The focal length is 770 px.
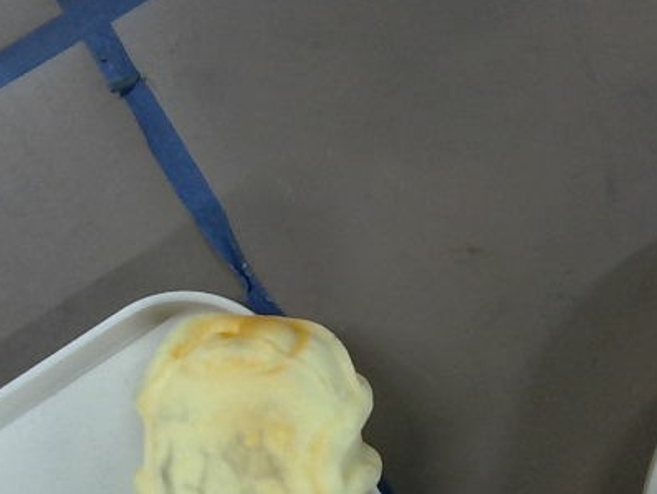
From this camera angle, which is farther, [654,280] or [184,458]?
[654,280]

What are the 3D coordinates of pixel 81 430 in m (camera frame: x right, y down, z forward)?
(-0.076, 0.056, 0.236)

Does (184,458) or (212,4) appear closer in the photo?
(184,458)

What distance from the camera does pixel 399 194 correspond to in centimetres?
24.1

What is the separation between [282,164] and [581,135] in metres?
0.094

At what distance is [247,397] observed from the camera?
0.195 meters

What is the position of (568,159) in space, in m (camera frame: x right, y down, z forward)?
(0.075, -0.027, 0.242)

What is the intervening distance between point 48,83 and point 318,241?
3.78 inches

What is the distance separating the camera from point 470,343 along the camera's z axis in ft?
0.794

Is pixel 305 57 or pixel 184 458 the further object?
pixel 305 57

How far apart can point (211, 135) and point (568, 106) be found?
4.40 inches

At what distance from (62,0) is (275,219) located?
0.307 feet

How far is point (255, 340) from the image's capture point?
20.1 centimetres

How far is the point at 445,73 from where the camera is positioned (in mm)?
241

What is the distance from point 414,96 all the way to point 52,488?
6.49 inches

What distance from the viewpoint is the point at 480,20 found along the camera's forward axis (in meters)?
0.241

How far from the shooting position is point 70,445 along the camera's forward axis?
0.236 m

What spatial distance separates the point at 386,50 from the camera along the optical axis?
0.240m

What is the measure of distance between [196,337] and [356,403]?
4.7 centimetres

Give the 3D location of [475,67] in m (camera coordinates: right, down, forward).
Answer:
(0.046, -0.056, 0.241)

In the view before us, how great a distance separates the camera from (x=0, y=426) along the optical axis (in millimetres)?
235
